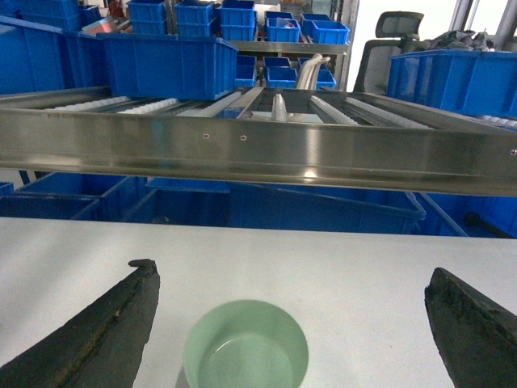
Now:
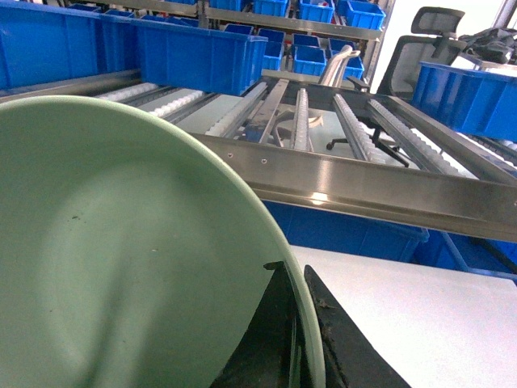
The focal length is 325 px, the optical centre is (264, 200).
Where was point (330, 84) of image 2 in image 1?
[305, 88]
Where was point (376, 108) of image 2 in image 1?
[354, 103]
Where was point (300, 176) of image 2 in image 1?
[285, 150]
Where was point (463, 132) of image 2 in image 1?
[443, 109]
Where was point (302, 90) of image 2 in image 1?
[278, 95]
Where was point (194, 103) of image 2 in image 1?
[167, 109]
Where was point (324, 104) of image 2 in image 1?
[302, 107]
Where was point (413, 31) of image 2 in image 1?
[378, 35]
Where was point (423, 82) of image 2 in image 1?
[395, 75]
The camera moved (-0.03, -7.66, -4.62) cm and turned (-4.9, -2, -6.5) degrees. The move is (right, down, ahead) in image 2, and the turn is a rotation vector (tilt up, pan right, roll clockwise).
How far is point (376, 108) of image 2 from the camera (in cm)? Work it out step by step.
Same point in image 1: (354, 103)
Lens distortion: small
With the camera's turn undone = (354, 103) rotated by (4.9, 2, 6.5) degrees = (382, 83)
Parallax in y = 83 - 108 = -25 px
Pixels from centre = 83 - 200 = -117 px
Depth = (focal length * move down - pixels from centre * move ahead) / parallax = (325 * (-7.66) - (-117) * (-4.62)) / (-25) = (-2489.5 - 540.54) / (-25) = -3030.04 / (-25) = 121.2 cm
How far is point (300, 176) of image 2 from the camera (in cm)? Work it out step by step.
Same point in image 1: (285, 150)
Lens distortion: small
With the camera's turn undone = (285, 150) rotated by (4.9, 2, 6.5) degrees = (304, 124)
Parallax in y = 124 - 176 = -52 px
Pixels from centre = 124 - 200 = -76 px
Depth = (focal length * move down - pixels from centre * move ahead) / parallax = (325 * (-7.66) - (-76) * (-4.62)) / (-52) = (-2489.5 - 351.12) / (-52) = -2840.62 / (-52) = 54.6 cm
